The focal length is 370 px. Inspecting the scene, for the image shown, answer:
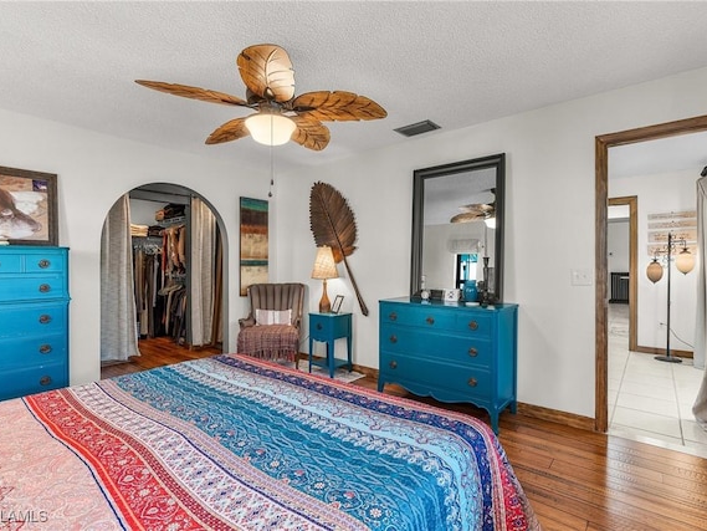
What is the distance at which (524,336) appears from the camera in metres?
3.11

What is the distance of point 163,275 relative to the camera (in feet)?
20.6

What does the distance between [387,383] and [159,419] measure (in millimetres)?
2357

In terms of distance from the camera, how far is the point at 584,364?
283 centimetres

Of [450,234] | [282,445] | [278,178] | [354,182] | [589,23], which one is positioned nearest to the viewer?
[282,445]

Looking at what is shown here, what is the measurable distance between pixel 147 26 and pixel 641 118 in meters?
3.25

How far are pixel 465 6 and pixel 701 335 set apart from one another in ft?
15.4

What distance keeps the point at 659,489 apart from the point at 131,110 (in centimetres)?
449

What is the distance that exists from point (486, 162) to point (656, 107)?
3.95ft

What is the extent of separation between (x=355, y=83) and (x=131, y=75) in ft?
4.99

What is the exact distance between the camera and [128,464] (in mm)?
1115

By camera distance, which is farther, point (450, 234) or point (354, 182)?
point (354, 182)

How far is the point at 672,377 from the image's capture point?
13.3 feet

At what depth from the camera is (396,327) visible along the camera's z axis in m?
3.28

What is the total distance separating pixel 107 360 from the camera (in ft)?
15.6

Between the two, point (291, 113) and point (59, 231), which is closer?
point (291, 113)

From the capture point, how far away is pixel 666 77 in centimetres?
251

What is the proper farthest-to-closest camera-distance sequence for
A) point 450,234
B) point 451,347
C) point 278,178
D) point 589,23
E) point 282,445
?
point 278,178, point 450,234, point 451,347, point 589,23, point 282,445

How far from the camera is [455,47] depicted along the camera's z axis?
218 centimetres

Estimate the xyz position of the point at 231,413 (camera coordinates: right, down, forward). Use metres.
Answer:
(-0.49, 0.60, 1.51)

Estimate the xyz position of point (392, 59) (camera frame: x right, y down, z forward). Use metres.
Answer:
(0.24, -1.29, 2.30)

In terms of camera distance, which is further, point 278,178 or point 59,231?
point 278,178

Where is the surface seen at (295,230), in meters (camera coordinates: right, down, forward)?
(-0.78, -0.47, 4.97)
